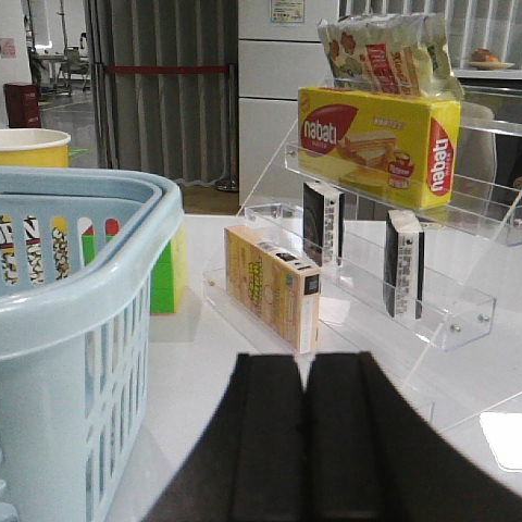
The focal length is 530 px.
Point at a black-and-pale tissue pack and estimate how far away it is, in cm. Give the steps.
Position in the image: (401, 264)
Edges: (403, 210), (403, 313)
Size in pixels = 313 - 210 = 103 px
Real size: about 8.2 cm
Distance = focal length * real size / size in pixels = 530 * 8.2 / 103 = 42.2 cm
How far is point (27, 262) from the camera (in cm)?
39.4
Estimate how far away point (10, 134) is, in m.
0.60
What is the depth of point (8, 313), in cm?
18.8
